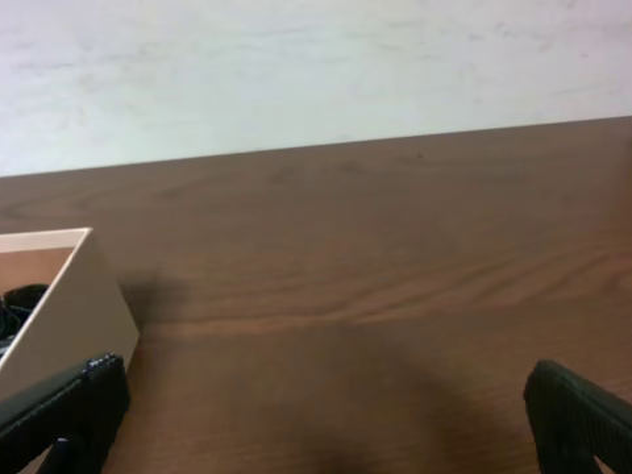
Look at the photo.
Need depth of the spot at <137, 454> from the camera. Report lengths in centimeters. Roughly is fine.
26 centimeters.
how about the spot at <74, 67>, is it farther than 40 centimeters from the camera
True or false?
True.
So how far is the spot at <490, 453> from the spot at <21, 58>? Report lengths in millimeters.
approx 624 millimeters
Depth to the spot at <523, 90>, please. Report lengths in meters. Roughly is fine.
About 0.59 meters.
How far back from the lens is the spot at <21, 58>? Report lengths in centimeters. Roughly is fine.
About 51 centimeters from the camera.
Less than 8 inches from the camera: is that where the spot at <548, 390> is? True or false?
True.
